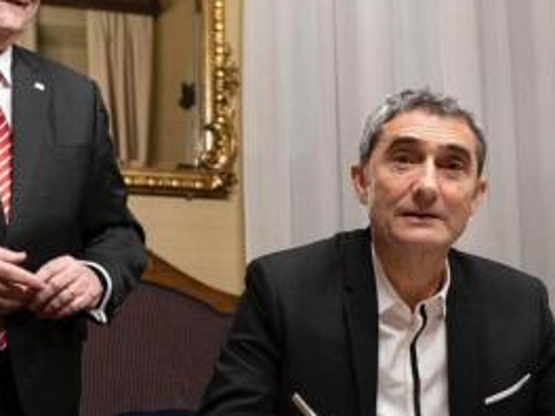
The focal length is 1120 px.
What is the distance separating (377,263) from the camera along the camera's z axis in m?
2.04

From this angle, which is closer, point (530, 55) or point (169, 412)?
point (169, 412)

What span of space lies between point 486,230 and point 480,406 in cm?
268

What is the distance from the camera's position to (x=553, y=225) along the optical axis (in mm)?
4666

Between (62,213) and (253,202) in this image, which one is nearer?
(62,213)

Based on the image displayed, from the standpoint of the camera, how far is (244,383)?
1.85 metres

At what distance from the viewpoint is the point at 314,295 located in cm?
195

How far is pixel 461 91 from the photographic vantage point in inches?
178

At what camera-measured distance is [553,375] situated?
205 centimetres

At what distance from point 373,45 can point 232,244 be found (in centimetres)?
97

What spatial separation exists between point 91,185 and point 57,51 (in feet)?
5.91

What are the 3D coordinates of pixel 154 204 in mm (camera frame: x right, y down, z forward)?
(-440, -12, 3985)

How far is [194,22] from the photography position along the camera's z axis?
413cm

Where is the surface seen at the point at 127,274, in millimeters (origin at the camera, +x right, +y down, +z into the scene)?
(-274, 121, 2027)

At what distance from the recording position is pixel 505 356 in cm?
196

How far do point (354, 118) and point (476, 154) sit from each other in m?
2.17

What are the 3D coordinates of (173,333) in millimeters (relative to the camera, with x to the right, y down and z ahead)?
(-331, 397, 3541)

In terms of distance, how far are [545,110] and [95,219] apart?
2942 millimetres

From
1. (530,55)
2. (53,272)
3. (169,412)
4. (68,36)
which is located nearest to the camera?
(53,272)

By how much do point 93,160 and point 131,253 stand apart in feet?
0.71

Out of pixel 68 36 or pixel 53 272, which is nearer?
pixel 53 272

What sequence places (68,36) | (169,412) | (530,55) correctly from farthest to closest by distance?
1. (530,55)
2. (68,36)
3. (169,412)

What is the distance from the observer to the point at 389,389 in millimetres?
1919
